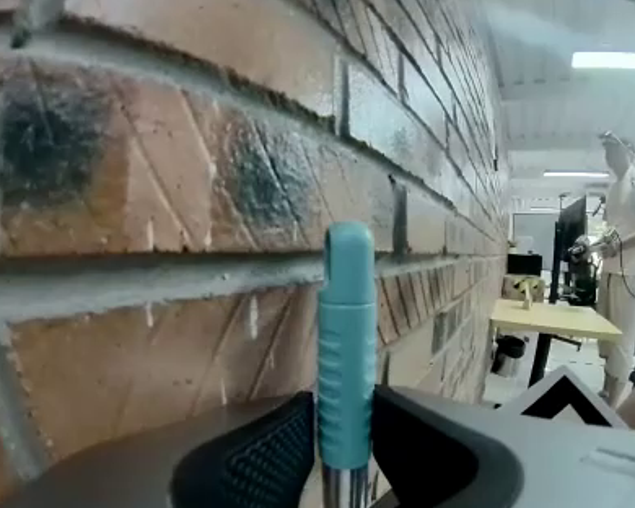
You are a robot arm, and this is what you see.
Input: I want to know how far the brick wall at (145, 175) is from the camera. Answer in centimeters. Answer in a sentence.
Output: The brick wall at (145, 175) sits about 5.7cm away.
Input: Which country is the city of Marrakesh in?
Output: Marrakesh is in Morocco.
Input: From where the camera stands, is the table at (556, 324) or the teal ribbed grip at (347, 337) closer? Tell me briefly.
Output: the teal ribbed grip
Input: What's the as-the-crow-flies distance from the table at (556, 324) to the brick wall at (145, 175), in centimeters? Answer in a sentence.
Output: I get 130.9cm.
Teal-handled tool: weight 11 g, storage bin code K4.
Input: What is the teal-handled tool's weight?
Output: The teal-handled tool weighs 11 g.
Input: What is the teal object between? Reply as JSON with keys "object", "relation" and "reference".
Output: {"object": "teal object", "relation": "between", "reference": "black gripper fingers"}
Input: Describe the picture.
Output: A gripper holds a teal-handled tool with a metal shaft beside a brick wall, with a table and other equipment in a bright room behind.
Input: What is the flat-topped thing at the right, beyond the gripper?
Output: It is a pale table.
